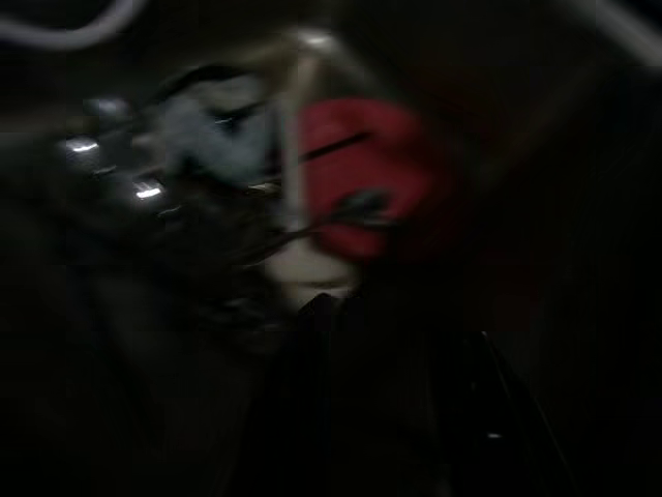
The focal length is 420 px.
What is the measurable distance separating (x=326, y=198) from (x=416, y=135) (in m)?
0.146

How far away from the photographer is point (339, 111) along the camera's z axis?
43.9 cm

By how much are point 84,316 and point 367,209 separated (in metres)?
0.240

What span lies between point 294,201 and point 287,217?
1.8 centimetres

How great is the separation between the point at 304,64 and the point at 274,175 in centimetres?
17.0

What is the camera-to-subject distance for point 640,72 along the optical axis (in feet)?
1.163

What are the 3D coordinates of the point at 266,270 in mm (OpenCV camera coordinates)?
(-52, 19, 326)

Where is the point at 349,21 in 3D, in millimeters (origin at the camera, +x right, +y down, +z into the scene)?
(18, -251, 466)

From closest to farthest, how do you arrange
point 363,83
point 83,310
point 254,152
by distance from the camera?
point 83,310
point 254,152
point 363,83

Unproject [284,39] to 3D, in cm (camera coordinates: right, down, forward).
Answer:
(-5.3, -22.7, 45.9)

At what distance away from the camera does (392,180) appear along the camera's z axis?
420 mm

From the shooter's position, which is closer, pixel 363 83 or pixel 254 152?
pixel 254 152

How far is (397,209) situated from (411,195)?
0.092 feet

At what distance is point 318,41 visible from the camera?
1.565ft

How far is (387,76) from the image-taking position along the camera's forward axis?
475mm

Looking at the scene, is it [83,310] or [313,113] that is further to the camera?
[313,113]

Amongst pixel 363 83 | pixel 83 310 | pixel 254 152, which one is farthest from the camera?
pixel 363 83

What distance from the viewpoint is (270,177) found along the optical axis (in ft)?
1.216

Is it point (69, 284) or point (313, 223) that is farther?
point (313, 223)

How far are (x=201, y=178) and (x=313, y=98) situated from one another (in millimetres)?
164

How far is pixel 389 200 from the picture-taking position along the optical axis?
0.404 m

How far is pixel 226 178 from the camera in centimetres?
35.7

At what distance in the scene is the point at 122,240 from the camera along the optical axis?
0.303m
